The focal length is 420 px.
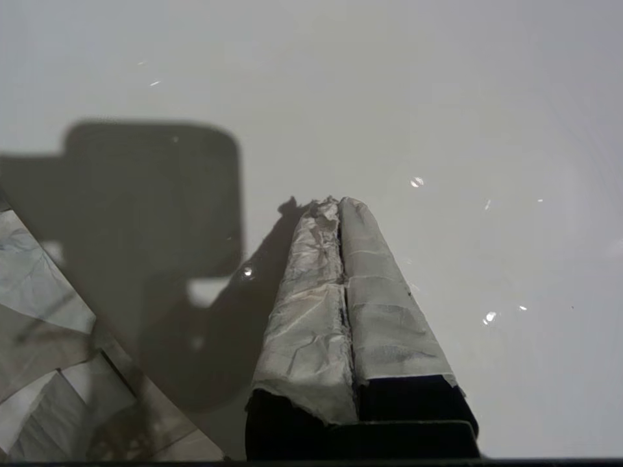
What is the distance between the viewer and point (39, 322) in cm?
63.1

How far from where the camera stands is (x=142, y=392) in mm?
687

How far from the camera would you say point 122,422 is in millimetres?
682

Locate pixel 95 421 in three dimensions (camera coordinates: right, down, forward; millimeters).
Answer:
(-352, 307, 658)

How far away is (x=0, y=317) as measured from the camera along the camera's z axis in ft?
2.00

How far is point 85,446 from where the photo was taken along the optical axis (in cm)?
61.7

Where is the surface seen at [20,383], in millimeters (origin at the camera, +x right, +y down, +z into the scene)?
(-460, 236, 635)

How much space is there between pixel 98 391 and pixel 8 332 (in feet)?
0.54

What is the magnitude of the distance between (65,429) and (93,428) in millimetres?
96

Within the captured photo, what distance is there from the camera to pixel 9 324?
614mm

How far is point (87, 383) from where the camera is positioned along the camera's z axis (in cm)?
65.4

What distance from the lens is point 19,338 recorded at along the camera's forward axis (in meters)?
0.62

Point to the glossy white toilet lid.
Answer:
(461, 117)
